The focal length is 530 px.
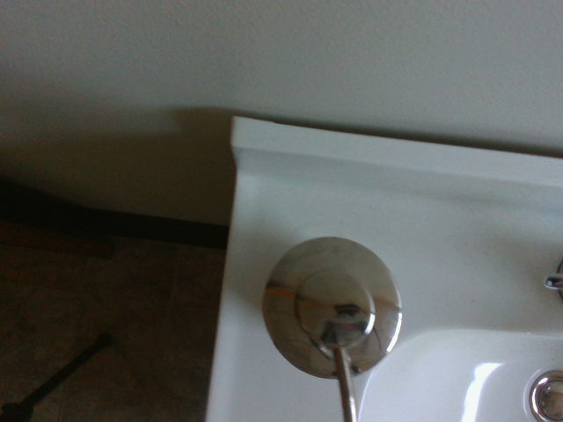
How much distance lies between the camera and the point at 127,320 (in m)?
1.25

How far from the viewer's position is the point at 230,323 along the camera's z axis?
1.237ft

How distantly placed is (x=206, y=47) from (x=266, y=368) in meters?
0.22

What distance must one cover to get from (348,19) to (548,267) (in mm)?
251

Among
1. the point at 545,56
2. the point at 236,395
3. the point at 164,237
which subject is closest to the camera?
the point at 545,56

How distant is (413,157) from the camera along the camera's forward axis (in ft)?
1.12

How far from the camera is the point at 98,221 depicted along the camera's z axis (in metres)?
1.19

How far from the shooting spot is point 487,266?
38.4cm

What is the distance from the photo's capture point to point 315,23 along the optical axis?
0.802 feet

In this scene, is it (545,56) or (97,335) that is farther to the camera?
(97,335)

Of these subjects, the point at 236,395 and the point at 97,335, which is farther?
the point at 97,335

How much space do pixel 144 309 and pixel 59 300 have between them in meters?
0.20

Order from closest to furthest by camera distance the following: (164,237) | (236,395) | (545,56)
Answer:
(545,56) < (236,395) < (164,237)

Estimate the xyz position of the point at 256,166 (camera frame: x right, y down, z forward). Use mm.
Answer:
(-18, -28, 375)

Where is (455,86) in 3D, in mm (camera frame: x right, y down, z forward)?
(93, -64, 288)

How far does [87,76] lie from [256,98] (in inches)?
4.21

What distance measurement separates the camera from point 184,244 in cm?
127.2

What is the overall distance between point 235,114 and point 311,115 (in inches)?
2.14

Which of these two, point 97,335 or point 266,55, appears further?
point 97,335

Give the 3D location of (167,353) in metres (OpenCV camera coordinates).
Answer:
(-0.267, 0.343, 1.244)

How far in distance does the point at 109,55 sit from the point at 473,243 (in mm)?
273

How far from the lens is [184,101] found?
356 mm

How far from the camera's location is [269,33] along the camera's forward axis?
0.26 m
